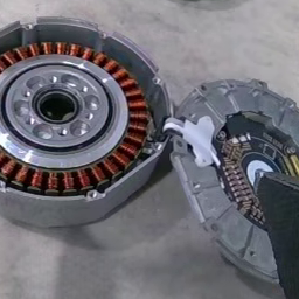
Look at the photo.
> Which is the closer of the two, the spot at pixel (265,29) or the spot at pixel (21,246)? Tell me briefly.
The nearer one is the spot at pixel (21,246).
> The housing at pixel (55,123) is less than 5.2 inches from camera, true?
no
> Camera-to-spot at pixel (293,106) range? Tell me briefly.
Its depth is about 9.0 inches.
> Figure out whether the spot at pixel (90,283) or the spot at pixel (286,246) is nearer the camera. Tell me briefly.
The spot at pixel (286,246) is closer to the camera.
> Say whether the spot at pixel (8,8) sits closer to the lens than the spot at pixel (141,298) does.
no
